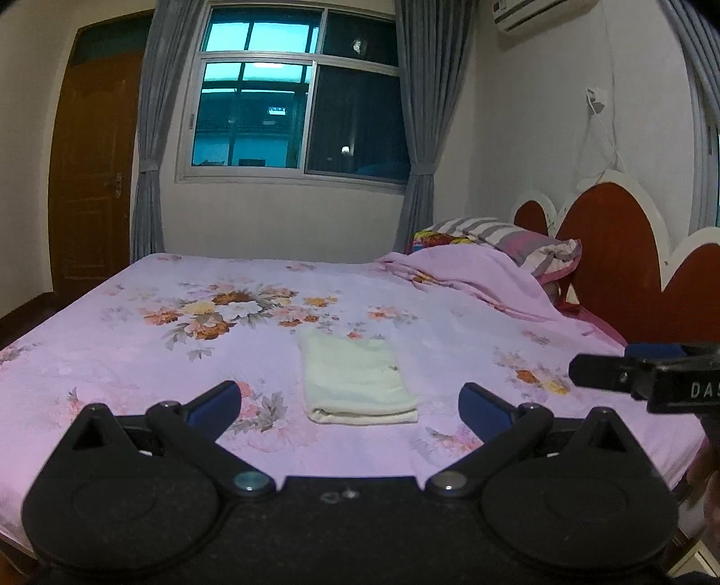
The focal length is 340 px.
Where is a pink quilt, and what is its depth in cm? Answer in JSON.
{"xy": [473, 275], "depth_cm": 113.4}
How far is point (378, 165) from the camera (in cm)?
215.6
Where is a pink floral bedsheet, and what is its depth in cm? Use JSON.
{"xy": [135, 342], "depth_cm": 61.9}
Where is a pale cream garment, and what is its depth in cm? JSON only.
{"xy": [356, 380], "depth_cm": 57.8}
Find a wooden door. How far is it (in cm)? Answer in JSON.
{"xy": [90, 149], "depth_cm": 159.9}
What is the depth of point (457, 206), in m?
2.261
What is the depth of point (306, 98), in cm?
193.7
